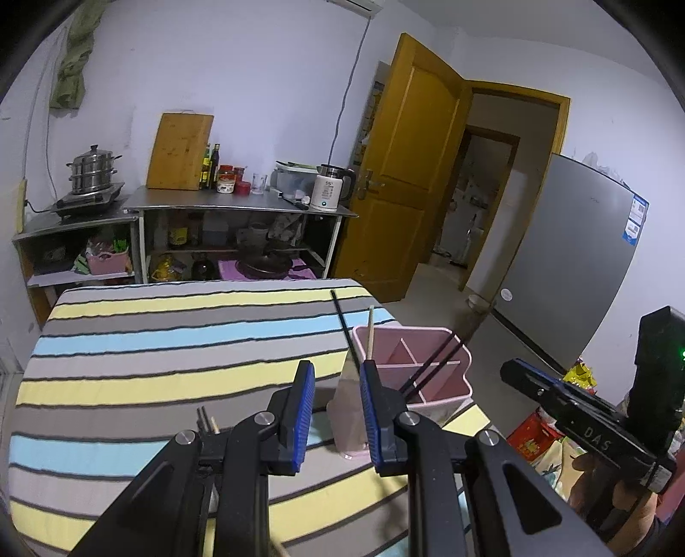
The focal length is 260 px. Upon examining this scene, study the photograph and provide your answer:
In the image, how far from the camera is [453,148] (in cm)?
158.5

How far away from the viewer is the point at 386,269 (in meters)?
1.943

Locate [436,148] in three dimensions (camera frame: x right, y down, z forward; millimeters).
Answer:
(675, -1043, 1518)

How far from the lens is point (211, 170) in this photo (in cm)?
120.5

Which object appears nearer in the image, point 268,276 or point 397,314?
point 268,276

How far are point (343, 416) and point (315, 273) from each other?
1.334 m

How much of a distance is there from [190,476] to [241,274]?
54.34 inches

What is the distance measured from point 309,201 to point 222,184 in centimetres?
48.5

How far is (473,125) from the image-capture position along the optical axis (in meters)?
2.380

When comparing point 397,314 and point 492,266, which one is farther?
point 492,266

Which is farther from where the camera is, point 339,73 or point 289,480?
point 339,73

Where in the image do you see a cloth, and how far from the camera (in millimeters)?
(171, 343), 355 millimeters

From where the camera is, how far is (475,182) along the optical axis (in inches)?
126.91

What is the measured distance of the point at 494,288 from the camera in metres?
2.585

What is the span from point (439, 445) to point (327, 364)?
365 millimetres

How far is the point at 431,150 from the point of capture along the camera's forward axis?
150.7 centimetres

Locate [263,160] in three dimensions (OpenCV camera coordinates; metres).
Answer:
(-0.456, -0.831, 1.370)

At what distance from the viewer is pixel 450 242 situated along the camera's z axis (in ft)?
11.798
